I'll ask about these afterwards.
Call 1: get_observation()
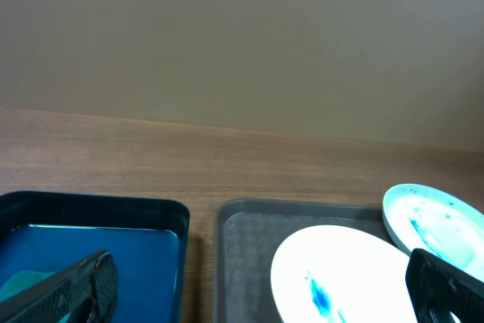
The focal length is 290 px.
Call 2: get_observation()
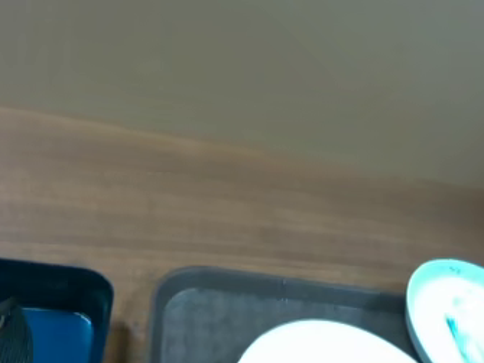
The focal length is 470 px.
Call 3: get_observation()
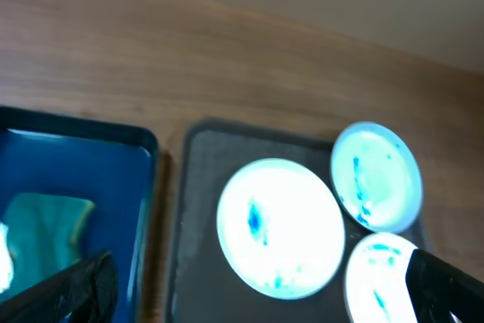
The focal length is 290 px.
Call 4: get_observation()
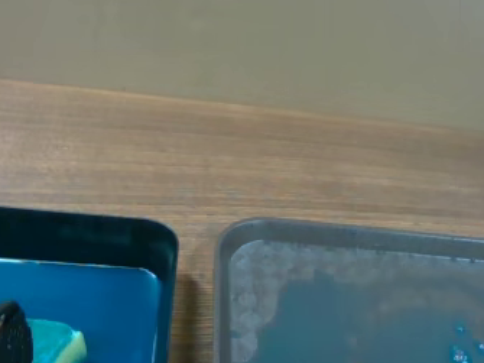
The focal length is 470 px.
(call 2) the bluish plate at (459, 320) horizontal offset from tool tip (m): right 0.188
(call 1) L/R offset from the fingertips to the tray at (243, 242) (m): left 0.022
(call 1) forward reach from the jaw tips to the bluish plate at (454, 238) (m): 0.248
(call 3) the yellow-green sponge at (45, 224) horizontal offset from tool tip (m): left 0.214
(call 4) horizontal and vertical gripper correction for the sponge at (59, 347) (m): left 0.104, down 0.118
